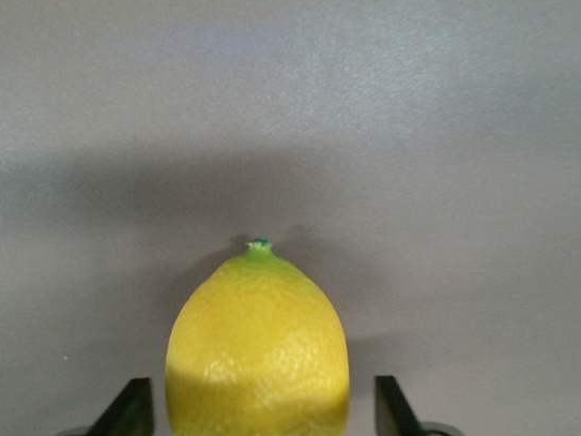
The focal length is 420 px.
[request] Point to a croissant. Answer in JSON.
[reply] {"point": null}
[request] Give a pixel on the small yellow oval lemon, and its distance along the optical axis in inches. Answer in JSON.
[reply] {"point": [259, 369], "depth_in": 4.8}
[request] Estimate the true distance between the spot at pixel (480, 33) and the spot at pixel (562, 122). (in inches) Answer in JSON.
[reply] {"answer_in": 1.9}
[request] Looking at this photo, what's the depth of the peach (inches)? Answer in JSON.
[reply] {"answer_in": null}
